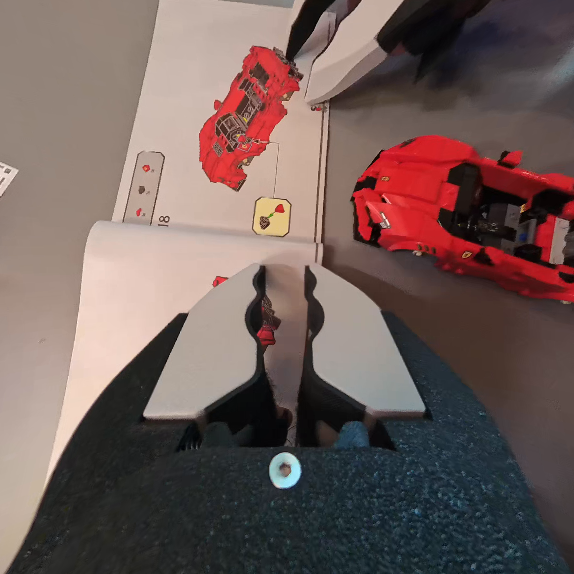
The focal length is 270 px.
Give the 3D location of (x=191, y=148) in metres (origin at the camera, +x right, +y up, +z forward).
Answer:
(-0.062, 0.090, 0.172)

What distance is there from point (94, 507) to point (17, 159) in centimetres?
21.6

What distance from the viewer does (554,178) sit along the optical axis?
0.148m

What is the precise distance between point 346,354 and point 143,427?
0.054 m

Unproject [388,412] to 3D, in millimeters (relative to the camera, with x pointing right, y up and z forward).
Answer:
(24, -30, 64)

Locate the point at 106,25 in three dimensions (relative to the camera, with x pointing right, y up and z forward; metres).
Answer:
(-0.127, 0.184, 0.185)

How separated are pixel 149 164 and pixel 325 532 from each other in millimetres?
196

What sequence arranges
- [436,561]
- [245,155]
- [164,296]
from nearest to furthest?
[436,561] < [164,296] < [245,155]

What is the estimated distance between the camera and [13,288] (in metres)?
0.152

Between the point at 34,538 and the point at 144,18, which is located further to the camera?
the point at 144,18

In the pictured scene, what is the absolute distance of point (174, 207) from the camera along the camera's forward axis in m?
0.165

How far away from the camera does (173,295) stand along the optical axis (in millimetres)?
152

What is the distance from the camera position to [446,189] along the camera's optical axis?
14.8 cm

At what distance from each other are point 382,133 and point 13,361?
0.260 m

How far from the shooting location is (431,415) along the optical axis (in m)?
0.063

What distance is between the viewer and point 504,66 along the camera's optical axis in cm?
19.3

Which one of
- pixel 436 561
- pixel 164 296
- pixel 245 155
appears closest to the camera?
pixel 436 561

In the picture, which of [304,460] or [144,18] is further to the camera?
[144,18]

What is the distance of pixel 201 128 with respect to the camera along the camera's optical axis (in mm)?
175

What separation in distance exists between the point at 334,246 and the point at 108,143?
0.159 m

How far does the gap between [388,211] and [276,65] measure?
136 mm

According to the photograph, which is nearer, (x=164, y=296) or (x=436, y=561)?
(x=436, y=561)

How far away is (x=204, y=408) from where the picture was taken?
64mm
